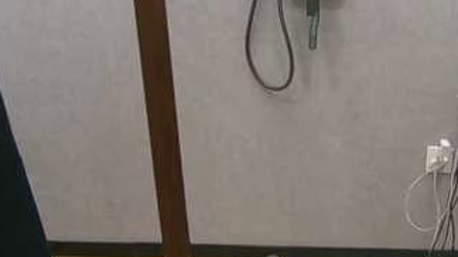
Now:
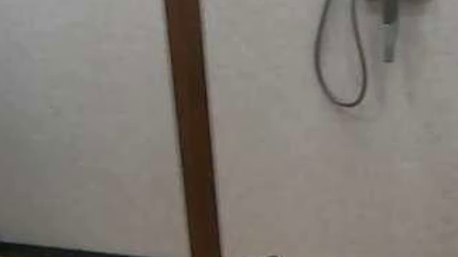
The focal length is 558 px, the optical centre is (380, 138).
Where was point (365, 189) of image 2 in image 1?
[295, 164]
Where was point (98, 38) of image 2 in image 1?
[35, 34]
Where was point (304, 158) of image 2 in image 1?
[239, 138]
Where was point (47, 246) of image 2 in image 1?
hidden
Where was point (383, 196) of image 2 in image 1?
[312, 169]
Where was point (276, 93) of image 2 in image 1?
[211, 81]
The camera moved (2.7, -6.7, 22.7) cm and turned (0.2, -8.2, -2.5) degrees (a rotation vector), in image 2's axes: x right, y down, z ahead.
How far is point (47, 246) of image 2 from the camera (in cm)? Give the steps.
Same point in image 1: hidden, so can't triangulate
Estimated depth ≈ 188.2 cm
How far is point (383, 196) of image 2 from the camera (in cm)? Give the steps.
Same point in image 1: (312, 169)
Lens distortion: small
With the camera's turn undone = (312, 169) rotated by (-0.2, 8.2, 2.5) degrees = (391, 169)
Disparity in y = 169 − 196 = -27 px
Pixels from centre = 169 − 138 = 31 px
Depth = (focal length × move down − pixels from centre × move ahead) ÷ disparity = (558 × (-6.7) − 31 × 22.7) ÷ (-27) = (-3738.6 − 703.7) ÷ (-27) = -4442.3 ÷ (-27) = 164.5 cm
